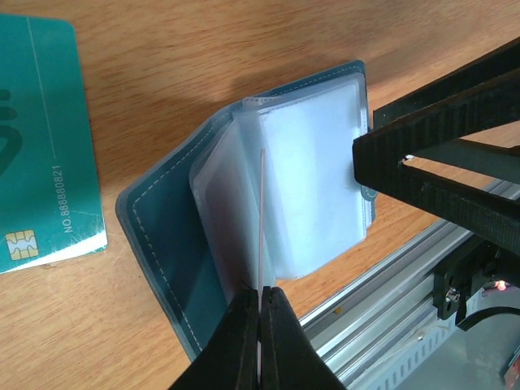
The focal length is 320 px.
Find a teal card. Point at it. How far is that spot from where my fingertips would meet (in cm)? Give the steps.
Where the fingertips would meet: at (259, 305), depth ≈ 9.5 cm
Teal card: at (51, 213), depth ≈ 11.7 cm
Ahead = object depth - fingertip depth = 11.7 - 9.5 = 2.2 cm
Right of the fingertips ≈ -7.7 cm
Down from the fingertips ≈ -2.6 cm
Total distance = √(ahead² + right² + down²) = √(2.2² + (-7.7)² + (-2.6)²) = 8.4 cm
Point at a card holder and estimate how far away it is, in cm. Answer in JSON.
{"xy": [158, 214], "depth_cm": 8.2}
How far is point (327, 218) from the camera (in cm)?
16.7
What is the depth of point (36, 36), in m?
0.100
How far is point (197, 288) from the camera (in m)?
0.091
